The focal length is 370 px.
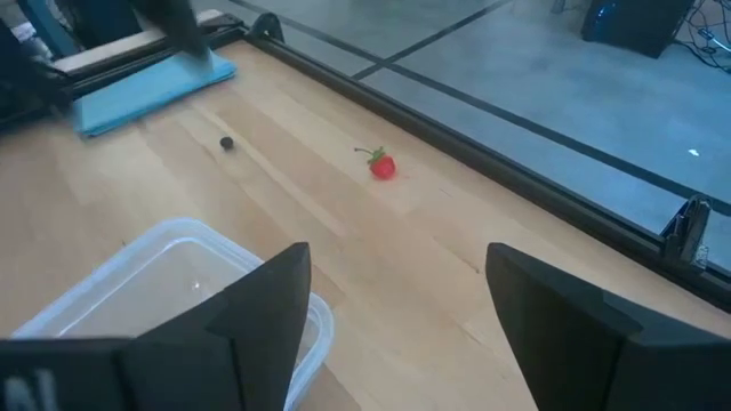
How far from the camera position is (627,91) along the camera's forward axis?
2.141m

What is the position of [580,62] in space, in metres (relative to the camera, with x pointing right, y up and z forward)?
(1.402, 0.937, 2.403)

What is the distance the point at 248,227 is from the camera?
0.378m

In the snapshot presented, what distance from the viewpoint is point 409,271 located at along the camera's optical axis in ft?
1.094

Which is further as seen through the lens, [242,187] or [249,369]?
[242,187]

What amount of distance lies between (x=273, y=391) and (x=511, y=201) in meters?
0.351

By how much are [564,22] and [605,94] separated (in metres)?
1.052

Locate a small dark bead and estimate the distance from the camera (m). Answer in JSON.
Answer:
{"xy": [226, 142], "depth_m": 0.465}

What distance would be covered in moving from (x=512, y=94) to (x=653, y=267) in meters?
2.090

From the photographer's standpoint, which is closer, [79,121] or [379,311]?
[379,311]

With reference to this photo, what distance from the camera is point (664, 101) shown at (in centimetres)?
205.5

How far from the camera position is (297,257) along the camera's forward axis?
93 millimetres

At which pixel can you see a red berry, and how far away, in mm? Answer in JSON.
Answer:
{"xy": [383, 167], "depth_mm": 410}

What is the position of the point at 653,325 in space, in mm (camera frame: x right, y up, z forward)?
(48, -20, 61)

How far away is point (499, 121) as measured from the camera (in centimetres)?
199.3

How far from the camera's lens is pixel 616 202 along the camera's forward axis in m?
1.555

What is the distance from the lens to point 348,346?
0.289 metres

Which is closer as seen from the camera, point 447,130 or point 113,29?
point 447,130

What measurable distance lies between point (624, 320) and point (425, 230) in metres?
0.302
